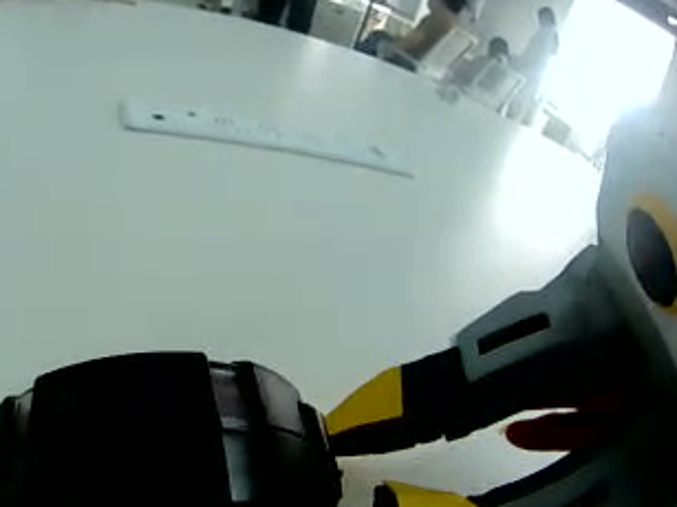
<question>Find the distance between the black tape measure near (151, 477) and the surface at (470, 76).
[A] 8.469 metres
[B] 3.827 metres
[C] 5.693 metres
[D] 2.572 metres</question>
<answer>B</answer>
<question>Find the distance between the surface at (1, 7) and the surface at (133, 168).
[A] 0.493 metres
[B] 0.986 metres</question>
<answer>A</answer>
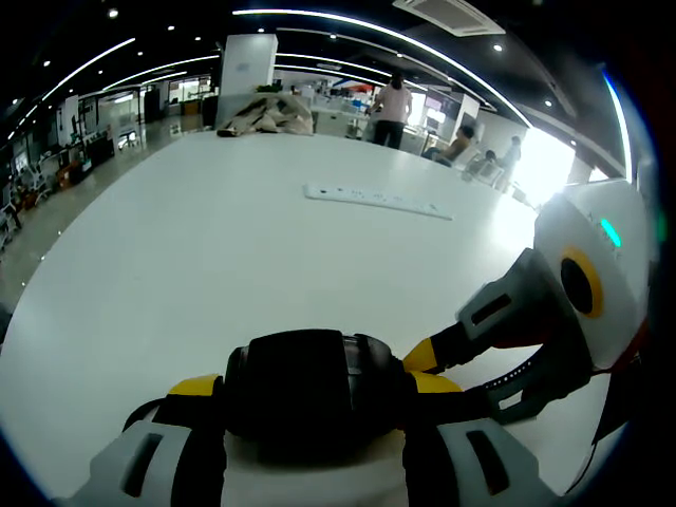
<question>Find the distance between the tape measure near (317, 371) and the surface at (206, 277).
[A] 0.166 metres
[B] 0.541 metres
[C] 0.977 metres
[D] 0.300 metres</question>
<answer>A</answer>
<question>Find the distance between the surface at (381, 137) and the surface at (408, 105).
[A] 0.608 metres
[B] 0.421 metres</question>
<answer>A</answer>
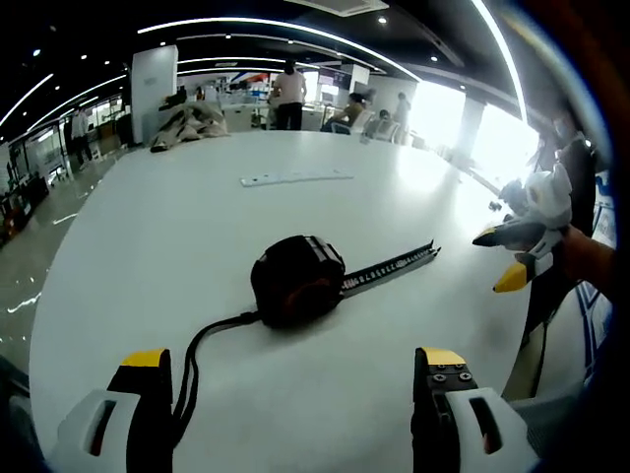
<question>Find the distance between the case near (297, 280) and the blade near (393, 267).
[A] 0.178 metres
[B] 0.383 metres
[C] 0.823 metres</question>
<answer>A</answer>
<question>Find the distance between the surface at (153, 107) and the surface at (350, 137).
[A] 1.677 metres
[B] 2.907 metres
[C] 5.040 metres</question>
<answer>C</answer>
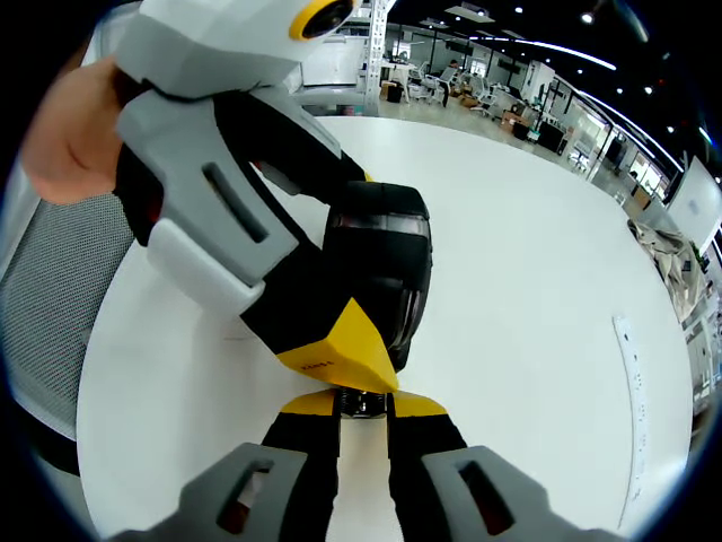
<question>Find the distance between the case near (378, 265) and the surface at (326, 137).
[A] 0.087 metres
[B] 0.046 metres</question>
<answer>A</answer>
<question>Find the distance between the surface at (213, 411) and the surface at (210, 121).
[A] 0.067 metres
[B] 0.323 metres
[C] 0.709 metres
[D] 0.148 metres</question>
<answer>D</answer>
